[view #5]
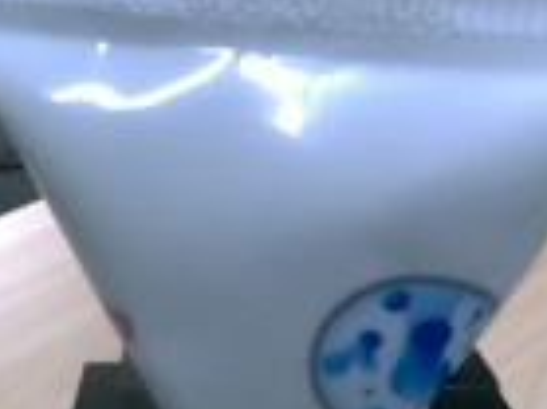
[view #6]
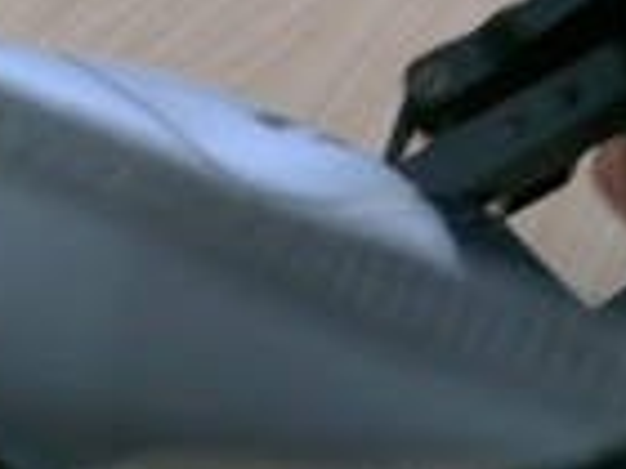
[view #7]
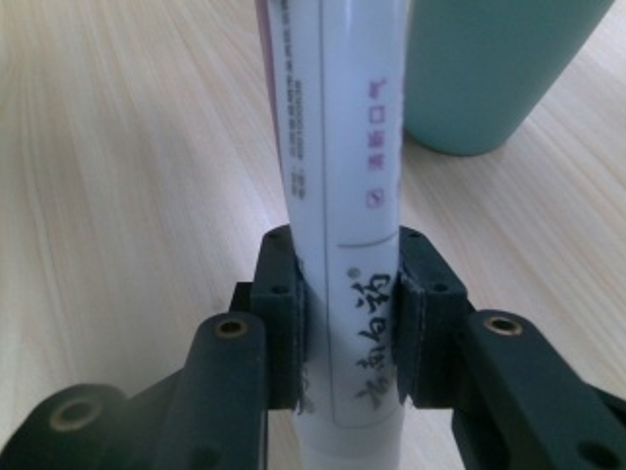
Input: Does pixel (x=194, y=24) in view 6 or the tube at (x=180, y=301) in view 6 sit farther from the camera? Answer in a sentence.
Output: Checking pixel (x=194, y=24) in view 6 against the tube at (x=180, y=301) in view 6, the farther from the camera turns out to be pixel (x=194, y=24) in view 6.
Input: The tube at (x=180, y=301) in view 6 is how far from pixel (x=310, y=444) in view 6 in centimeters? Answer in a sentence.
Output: The straight-line distance between pixel (x=310, y=444) in view 6 and the tube at (x=180, y=301) in view 6 is 1.5 centimetres.
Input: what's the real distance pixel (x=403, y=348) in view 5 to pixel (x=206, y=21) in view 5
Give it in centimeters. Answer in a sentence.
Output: Pixel (x=206, y=21) in view 5 lies at a distance from pixel (x=403, y=348) in view 5 of about 2.7 centimetres.
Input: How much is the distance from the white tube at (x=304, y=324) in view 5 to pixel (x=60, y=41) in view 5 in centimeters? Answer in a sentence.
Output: The distance separating the white tube at (x=304, y=324) in view 5 and pixel (x=60, y=41) in view 5 is roughly 2.6 centimetres.
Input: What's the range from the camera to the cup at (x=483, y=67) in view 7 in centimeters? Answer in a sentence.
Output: The image puts the cup at (x=483, y=67) in view 7 at a depth of 18.5 centimetres.
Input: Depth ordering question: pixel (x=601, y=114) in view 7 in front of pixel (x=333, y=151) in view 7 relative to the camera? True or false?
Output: false
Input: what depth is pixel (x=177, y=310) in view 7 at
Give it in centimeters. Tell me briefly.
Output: Pixel (x=177, y=310) in view 7 sits 18.8 centimetres from the camera.
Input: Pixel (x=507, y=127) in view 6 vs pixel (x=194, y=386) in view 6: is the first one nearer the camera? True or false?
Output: false
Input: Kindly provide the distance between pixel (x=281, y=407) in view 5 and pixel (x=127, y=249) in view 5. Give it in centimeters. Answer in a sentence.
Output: The straight-line distance between pixel (x=281, y=407) in view 5 and pixel (x=127, y=249) in view 5 is 1.7 centimetres.
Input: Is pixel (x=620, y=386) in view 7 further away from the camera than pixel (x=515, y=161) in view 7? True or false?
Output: false
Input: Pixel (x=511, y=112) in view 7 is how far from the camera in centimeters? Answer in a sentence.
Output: Pixel (x=511, y=112) in view 7 has a depth from the camera of 21.1 centimetres.
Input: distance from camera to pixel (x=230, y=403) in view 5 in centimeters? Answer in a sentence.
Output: The image puts pixel (x=230, y=403) in view 5 at a depth of 6.6 centimetres.
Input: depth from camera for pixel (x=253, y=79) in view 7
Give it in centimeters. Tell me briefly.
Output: The scene depth at pixel (x=253, y=79) in view 7 is 26.5 centimetres.
